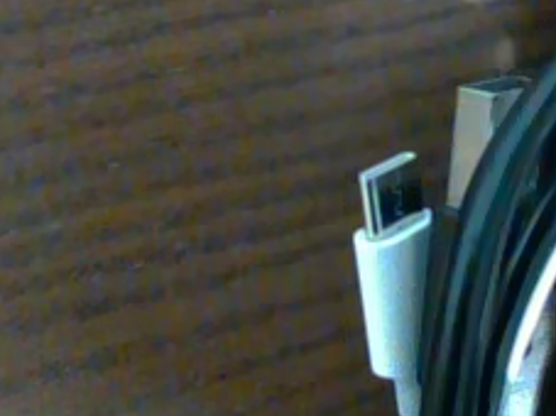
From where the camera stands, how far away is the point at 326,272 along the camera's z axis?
90 millimetres

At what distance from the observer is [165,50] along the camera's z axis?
0.274ft

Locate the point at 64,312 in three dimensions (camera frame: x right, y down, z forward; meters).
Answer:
(-0.021, 0.010, 0.087)

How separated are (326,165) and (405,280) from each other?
0.016 meters

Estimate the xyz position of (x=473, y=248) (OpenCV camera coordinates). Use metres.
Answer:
(0.019, 0.004, 0.075)

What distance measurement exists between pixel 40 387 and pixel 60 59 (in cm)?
3.3

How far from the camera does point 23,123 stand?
8.3 centimetres

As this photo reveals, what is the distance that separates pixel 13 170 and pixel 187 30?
21mm

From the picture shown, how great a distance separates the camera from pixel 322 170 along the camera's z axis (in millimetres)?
88

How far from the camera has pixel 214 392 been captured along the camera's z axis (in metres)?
0.091

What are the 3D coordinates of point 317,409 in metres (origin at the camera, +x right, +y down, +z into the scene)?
(0.005, 0.023, 0.093)

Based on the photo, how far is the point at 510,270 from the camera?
0.078m

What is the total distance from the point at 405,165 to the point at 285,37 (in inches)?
0.71

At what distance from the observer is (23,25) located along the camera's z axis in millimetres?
82

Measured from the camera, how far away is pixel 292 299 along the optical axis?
0.090 meters

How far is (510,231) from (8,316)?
0.050m

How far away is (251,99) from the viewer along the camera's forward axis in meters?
0.085
